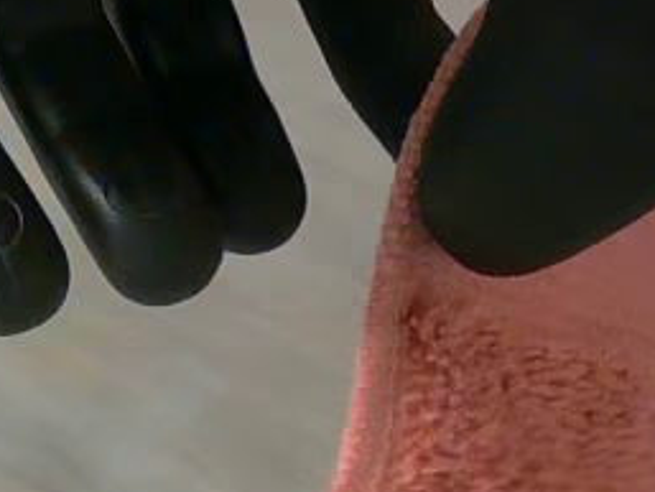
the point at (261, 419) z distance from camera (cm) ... 56.6
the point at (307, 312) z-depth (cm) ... 56.5
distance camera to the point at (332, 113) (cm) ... 56.5
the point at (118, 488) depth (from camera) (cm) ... 56.9
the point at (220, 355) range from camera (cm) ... 56.7
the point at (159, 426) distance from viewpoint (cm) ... 56.8
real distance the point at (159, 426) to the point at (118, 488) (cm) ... 4.4
